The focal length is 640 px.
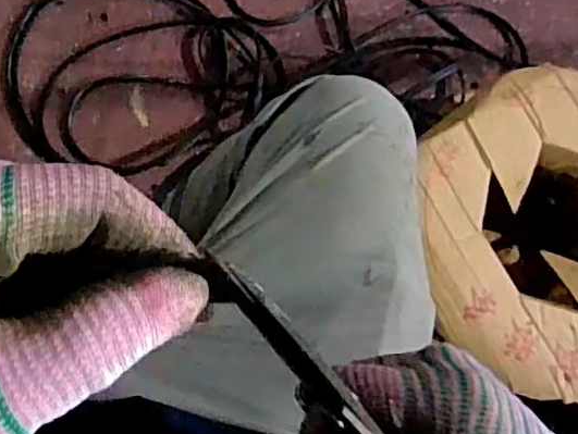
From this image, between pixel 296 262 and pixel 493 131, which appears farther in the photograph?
pixel 493 131

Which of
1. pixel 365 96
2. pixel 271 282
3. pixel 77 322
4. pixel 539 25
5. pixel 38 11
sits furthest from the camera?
pixel 539 25

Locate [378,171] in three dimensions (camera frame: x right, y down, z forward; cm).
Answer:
(7.2, -4.0, 56.6)

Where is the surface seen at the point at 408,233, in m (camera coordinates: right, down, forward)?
(0.095, 0.012, 0.568)

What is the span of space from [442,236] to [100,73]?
57.0cm

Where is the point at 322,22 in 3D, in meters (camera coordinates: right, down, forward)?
(0.053, -0.329, 1.094)

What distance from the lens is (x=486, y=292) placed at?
3.071 ft

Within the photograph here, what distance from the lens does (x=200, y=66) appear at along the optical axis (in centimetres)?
103.1

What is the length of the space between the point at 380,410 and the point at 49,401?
149 millimetres

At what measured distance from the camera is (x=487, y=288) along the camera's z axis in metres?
0.936

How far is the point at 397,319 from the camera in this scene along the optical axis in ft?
1.669

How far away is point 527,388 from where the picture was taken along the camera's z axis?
952mm

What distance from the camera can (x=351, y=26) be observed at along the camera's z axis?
1.110 m

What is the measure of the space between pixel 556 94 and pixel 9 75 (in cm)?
82.6

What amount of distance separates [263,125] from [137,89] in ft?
1.462

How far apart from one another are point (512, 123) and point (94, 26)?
65.6cm

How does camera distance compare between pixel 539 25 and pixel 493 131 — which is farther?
pixel 539 25

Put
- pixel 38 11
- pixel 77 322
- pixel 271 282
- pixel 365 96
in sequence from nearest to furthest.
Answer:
1. pixel 77 322
2. pixel 271 282
3. pixel 365 96
4. pixel 38 11

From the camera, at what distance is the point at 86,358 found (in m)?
0.149

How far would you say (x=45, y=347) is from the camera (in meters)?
0.145

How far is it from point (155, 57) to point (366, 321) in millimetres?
674

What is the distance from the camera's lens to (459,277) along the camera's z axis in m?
0.935

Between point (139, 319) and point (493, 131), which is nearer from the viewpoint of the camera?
point (139, 319)
